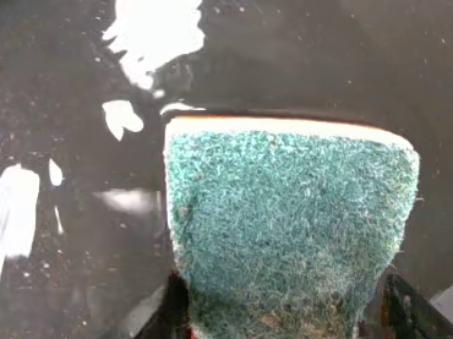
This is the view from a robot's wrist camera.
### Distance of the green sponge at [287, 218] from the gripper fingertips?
~2.1 cm

